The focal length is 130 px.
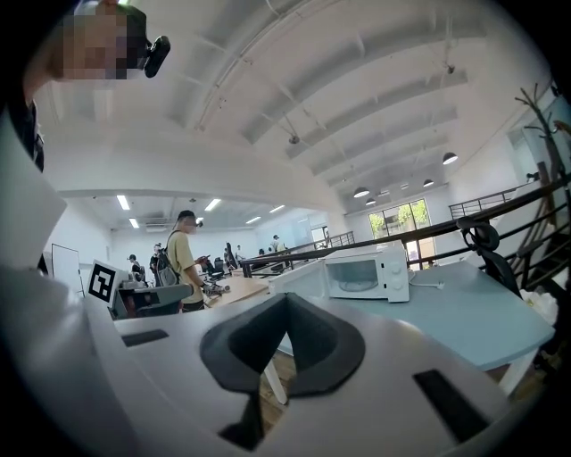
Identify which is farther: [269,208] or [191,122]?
[269,208]

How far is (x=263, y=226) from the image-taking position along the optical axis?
5528 mm

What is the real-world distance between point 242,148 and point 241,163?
438 millimetres

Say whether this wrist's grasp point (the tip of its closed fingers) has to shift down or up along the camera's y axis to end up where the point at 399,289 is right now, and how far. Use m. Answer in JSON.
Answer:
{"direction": "down", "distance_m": 0.223}

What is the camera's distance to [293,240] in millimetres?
5209

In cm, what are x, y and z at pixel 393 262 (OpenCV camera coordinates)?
(45.5, 15.6, 48.6)

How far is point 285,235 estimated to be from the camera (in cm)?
528.3

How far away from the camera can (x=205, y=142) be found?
2056 mm

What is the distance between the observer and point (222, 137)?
2339 mm

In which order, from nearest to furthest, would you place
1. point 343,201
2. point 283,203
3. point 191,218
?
point 191,218 < point 283,203 < point 343,201

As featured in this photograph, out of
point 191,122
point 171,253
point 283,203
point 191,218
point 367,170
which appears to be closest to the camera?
point 171,253

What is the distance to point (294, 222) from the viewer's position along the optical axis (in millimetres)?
5345

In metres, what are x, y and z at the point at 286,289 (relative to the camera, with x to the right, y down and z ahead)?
(-0.003, 0.279, 0.567)

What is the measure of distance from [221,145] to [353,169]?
14.656 ft

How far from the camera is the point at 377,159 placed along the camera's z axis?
162.26 inches

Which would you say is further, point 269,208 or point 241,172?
point 269,208

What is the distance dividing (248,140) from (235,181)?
1.250m

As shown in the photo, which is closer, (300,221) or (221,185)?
(221,185)

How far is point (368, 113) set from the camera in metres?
2.305

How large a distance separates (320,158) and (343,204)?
2.520 m

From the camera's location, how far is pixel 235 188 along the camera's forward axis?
238.1 cm

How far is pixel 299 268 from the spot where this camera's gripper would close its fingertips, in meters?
0.566

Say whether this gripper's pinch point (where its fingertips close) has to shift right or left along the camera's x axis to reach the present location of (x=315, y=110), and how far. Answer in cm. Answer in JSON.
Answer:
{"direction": "right", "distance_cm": 61.2}

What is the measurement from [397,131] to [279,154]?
145.86 inches

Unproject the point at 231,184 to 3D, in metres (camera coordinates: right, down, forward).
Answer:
(-1.037, -0.788, 2.336)

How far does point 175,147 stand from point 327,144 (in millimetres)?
3700

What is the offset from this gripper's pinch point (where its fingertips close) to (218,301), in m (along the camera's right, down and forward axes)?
(-0.637, 0.639, 0.975)
